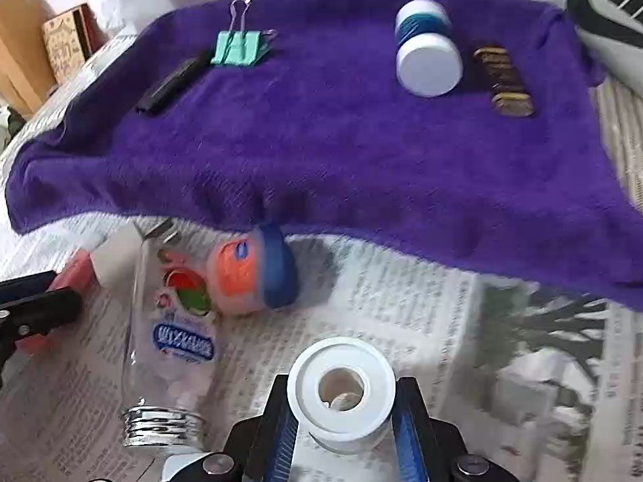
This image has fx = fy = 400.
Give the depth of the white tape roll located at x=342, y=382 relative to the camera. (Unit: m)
I'd say 0.109 m.
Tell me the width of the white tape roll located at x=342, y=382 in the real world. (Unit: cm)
Close to 2.7 cm.
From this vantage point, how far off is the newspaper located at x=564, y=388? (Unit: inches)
The depth is 5.2 in.
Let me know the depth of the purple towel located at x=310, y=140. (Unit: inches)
Somewhere near 8.1 in.
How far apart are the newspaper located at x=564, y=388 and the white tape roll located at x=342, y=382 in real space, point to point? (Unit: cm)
It's about 8.8 cm.
